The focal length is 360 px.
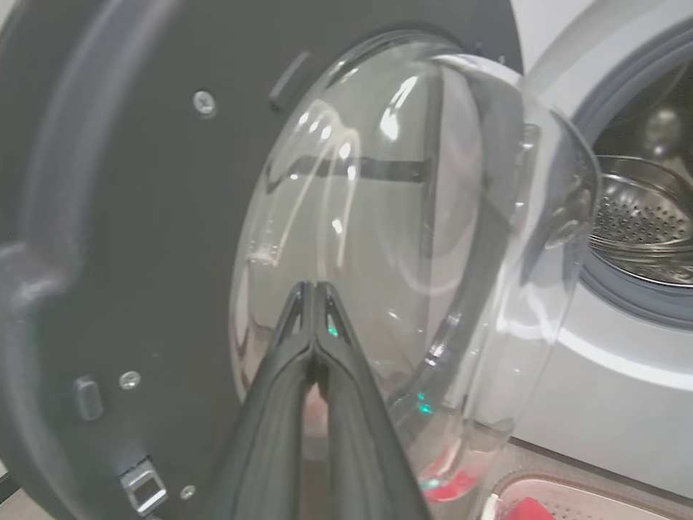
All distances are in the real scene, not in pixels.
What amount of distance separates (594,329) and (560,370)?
2.94 inches

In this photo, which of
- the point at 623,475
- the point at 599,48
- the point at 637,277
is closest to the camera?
the point at 599,48

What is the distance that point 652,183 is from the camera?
38.1 cm

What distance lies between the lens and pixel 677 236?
1.286ft

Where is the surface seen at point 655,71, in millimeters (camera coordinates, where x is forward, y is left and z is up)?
(329, -289, 176)

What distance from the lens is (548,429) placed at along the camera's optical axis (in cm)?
57.6

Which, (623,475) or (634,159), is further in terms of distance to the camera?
(623,475)

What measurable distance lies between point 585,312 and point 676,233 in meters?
0.135

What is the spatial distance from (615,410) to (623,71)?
43.4 centimetres

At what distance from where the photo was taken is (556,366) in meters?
0.509

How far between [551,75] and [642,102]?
0.089 metres

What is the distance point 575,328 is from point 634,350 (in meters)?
0.072

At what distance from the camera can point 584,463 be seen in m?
0.584

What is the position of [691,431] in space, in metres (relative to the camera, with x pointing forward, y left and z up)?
(0.465, -0.447, -0.222)

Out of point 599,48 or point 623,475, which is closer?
point 599,48

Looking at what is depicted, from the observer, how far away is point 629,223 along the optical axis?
1.338ft

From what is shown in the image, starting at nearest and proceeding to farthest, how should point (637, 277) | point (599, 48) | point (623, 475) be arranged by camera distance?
point (599, 48)
point (637, 277)
point (623, 475)

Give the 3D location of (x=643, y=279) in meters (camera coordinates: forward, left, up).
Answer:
(0.425, -0.346, -0.022)

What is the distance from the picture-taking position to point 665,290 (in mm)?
420

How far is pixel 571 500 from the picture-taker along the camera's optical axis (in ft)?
1.434

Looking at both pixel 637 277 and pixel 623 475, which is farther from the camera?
pixel 623 475

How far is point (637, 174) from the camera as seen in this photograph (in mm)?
383

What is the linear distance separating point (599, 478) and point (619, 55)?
0.611m
